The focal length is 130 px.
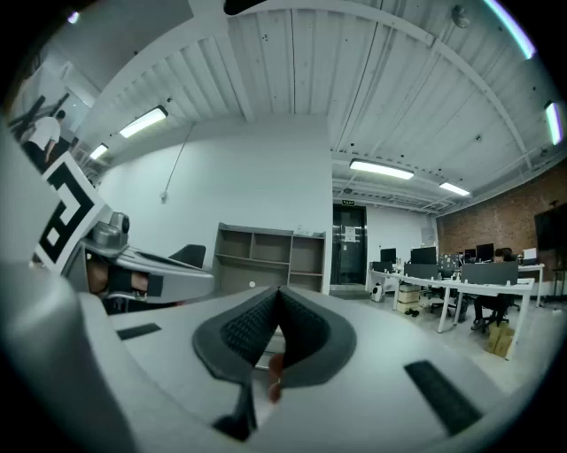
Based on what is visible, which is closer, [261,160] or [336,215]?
[261,160]

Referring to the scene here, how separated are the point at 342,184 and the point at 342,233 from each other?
1.585m

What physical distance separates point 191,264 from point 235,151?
1.246 m

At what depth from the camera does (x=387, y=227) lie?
136.55 inches

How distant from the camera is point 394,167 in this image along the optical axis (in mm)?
1607

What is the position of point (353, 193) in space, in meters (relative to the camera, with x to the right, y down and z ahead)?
(2.017, -0.843, 3.487)

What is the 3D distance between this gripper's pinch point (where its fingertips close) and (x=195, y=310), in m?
0.064

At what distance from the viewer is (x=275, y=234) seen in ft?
3.377

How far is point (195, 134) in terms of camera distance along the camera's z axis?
1523 millimetres

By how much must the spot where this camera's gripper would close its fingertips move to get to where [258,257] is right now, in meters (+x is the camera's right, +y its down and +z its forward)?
(-0.197, 0.247, 1.002)

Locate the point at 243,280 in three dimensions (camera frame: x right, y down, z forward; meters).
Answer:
(-0.336, 0.503, 1.075)

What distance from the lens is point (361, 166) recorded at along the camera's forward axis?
5.729 feet

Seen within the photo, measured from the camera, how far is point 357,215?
381.6 cm

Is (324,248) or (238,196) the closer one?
(324,248)

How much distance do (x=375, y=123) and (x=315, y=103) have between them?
87.8 cm

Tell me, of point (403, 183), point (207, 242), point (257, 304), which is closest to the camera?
point (257, 304)

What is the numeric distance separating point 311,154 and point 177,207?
1586 mm

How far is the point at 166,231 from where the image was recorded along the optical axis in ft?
4.053

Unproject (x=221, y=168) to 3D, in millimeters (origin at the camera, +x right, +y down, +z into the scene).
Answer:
(-659, -597, 1332)

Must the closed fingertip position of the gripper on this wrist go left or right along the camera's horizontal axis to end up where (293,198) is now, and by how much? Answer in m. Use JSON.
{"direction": "right", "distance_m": 0.112}

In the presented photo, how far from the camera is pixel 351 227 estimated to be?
12.355 ft

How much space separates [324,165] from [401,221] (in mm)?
4090

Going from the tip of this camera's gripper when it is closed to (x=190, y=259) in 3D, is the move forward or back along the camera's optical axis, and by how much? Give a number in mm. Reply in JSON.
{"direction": "forward", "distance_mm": 755}

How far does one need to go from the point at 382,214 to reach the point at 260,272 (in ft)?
13.778

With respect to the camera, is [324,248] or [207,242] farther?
[207,242]

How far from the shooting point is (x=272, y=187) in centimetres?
123.5

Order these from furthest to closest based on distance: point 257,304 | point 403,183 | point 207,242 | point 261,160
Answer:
point 403,183, point 261,160, point 207,242, point 257,304
